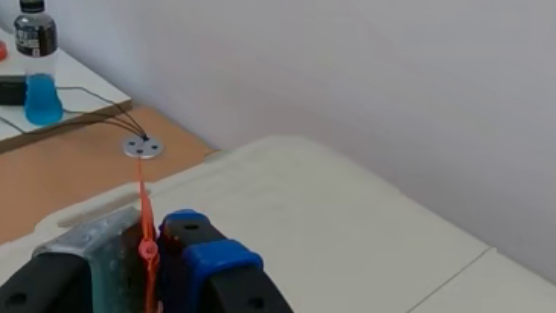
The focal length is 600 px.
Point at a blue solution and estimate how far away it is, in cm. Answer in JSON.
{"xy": [43, 107], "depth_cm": 110.8}
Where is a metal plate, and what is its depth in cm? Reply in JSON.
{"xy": [134, 147], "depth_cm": 108.9}
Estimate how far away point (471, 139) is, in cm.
69.5
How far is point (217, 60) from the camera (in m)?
0.993
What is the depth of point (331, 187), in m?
0.643
